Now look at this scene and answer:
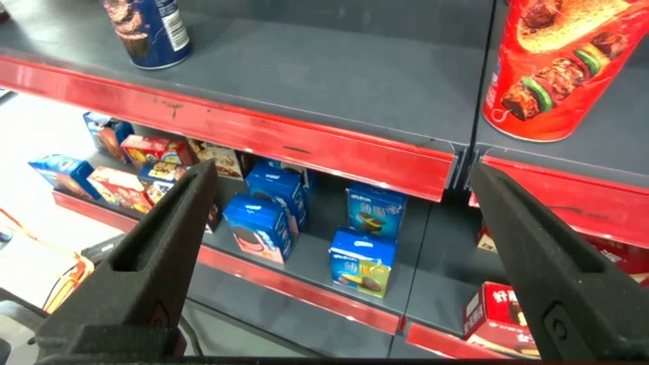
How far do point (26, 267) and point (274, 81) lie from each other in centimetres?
142.7

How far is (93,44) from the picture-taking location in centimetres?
38.8

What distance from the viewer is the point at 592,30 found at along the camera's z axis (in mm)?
179

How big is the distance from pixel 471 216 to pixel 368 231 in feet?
0.712

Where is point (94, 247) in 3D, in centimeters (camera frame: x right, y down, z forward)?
(-83.1, 23.7, 119.4)

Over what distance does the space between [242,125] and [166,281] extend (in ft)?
0.772

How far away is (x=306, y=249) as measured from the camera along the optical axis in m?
0.640

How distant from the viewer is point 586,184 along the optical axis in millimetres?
220

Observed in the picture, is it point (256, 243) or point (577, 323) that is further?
point (256, 243)

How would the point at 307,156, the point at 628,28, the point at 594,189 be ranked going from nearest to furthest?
the point at 628,28 < the point at 594,189 < the point at 307,156

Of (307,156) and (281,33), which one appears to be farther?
(281,33)

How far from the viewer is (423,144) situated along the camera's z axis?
25.2 cm

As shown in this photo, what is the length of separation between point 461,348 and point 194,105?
20.95 inches

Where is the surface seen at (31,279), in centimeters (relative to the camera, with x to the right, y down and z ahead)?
(-104.1, 34.5, 117.2)

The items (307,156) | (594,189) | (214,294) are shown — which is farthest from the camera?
(214,294)

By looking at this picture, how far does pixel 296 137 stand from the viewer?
0.287 metres

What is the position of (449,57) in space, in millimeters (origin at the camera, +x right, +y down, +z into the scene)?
(122, -121, 319)

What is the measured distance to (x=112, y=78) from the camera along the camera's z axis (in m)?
0.342

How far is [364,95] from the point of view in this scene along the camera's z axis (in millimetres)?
292

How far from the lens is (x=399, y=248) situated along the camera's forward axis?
24.84 inches

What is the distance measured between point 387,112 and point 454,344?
44.3cm

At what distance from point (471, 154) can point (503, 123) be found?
3.2 centimetres

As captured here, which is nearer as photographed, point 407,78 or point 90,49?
point 407,78
